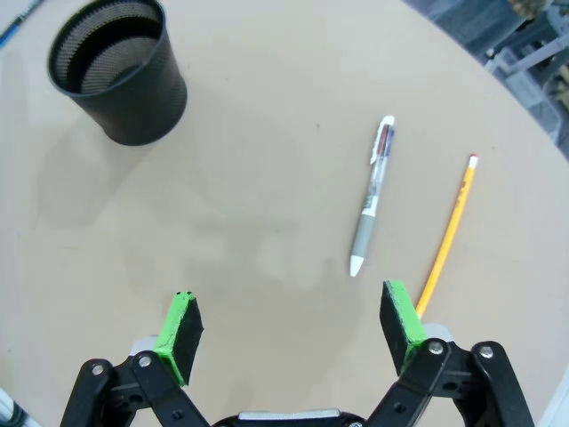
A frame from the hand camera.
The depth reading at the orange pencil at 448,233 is 26.9 cm.
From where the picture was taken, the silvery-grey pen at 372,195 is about 26.2 cm away.
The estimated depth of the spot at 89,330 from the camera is 22.2 cm.
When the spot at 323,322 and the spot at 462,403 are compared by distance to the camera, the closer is the spot at 462,403.
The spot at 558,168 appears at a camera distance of 30.9 cm.
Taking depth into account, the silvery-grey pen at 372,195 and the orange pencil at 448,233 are 8.4 cm apart.
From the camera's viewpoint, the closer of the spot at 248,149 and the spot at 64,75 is the spot at 64,75.
